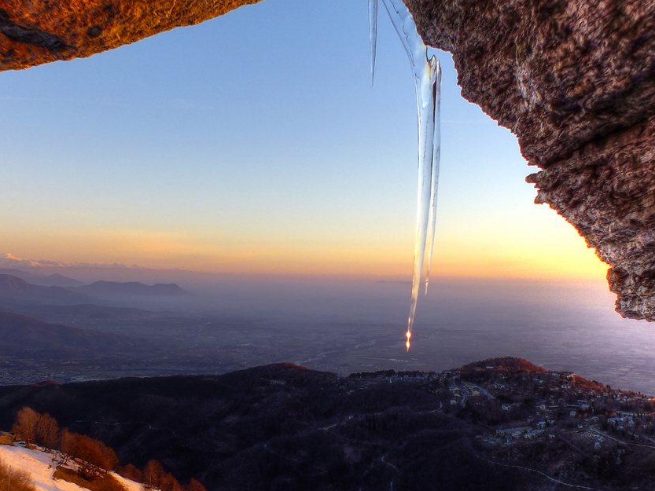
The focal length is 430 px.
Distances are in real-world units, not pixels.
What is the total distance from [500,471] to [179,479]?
124 feet

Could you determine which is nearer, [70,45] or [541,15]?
[541,15]

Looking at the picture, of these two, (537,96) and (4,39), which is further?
(4,39)

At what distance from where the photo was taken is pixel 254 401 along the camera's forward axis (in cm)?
7157

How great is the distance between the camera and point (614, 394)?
59.9m

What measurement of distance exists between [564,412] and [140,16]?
6206cm

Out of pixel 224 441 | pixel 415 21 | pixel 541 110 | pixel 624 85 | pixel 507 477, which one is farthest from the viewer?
pixel 224 441

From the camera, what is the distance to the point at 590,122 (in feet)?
11.1

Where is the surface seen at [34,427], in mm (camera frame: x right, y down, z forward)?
(-33050, 21066, 46073)

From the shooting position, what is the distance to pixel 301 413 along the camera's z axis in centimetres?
6536

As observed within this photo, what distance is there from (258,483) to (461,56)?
177ft

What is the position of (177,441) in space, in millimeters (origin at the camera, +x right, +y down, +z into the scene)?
(-21566, 28747, 58146)

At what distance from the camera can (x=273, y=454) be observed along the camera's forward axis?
5204cm

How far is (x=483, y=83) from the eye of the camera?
3994mm

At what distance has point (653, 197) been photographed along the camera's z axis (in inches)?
135

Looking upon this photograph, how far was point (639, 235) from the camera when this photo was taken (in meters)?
3.77

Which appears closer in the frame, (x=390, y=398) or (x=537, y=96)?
(x=537, y=96)

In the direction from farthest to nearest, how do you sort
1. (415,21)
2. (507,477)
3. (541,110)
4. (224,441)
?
(224,441) > (507,477) > (415,21) > (541,110)

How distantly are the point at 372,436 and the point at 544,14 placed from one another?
59301 millimetres

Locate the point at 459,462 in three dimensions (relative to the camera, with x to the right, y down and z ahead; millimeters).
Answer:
(14114, 23653, 43073)

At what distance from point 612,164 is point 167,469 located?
61.7 meters

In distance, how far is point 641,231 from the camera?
3.74m

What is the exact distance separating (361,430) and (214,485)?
67.0ft
